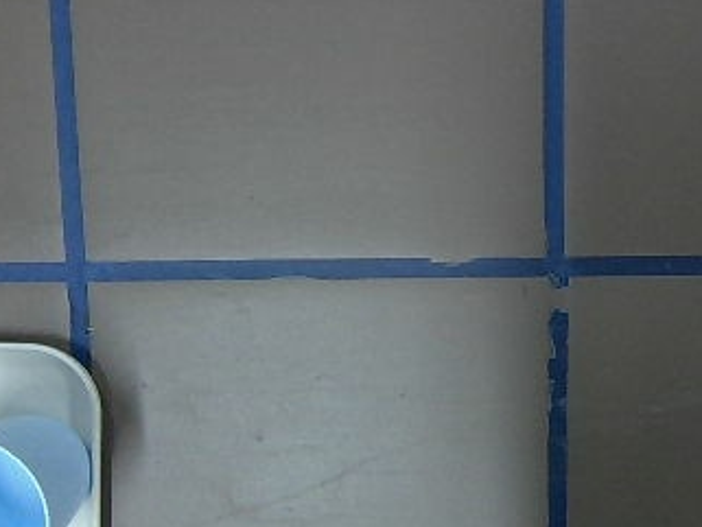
- From where this photo was taken, how far away is the point at 291,340, in inches? Format: JSON
- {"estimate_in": 20.3}
- i need the depth for the point at 92,272
Give it in inches. Format: JSON
- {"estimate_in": 20.6}
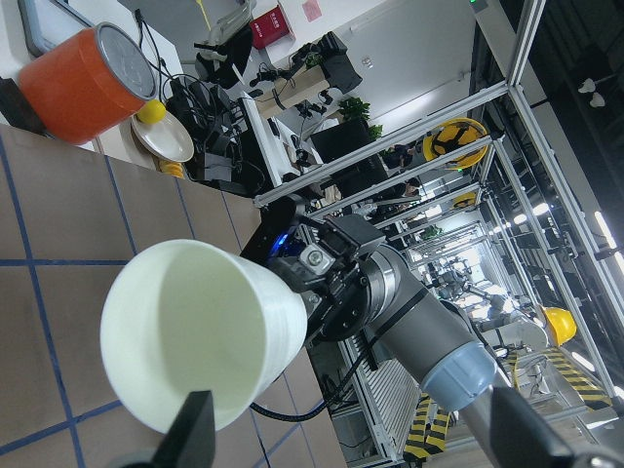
- From where this photo was taken, how far away is the point at 437,352, in inches? Format: JSON
- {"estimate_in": 17.1}
- i need the depth for the point at 67,292
Give it in inches. Format: JSON
- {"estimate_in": 27.8}
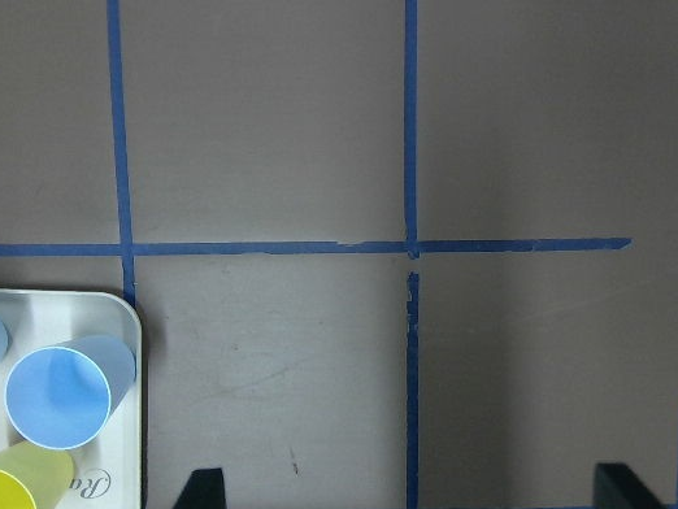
- From where this photo was taken, how far away is the point at 511,186, in inches? Format: JSON
- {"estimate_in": 19.6}
- i need the depth for the point at 312,125
Give it in inches. Format: JSON
- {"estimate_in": 19.6}
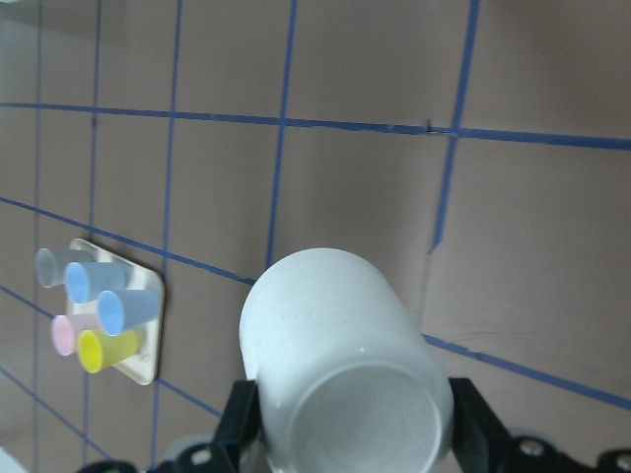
- From where this photo was taken, how far away is the point at 283,126, in inches? Format: JSON
- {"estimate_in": 25.0}
- i need the depth for the point at 600,332
Give it in inches. Format: JSON
- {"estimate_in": 17.1}
